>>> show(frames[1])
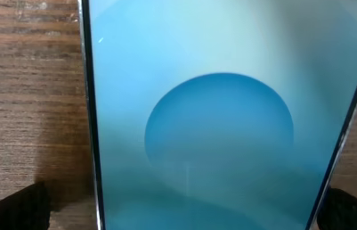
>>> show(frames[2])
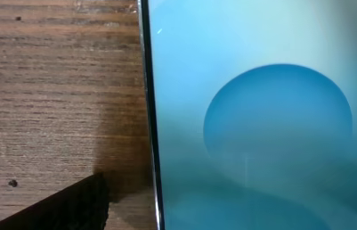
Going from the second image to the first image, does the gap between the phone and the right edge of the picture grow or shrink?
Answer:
grow
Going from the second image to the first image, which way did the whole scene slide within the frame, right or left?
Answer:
left
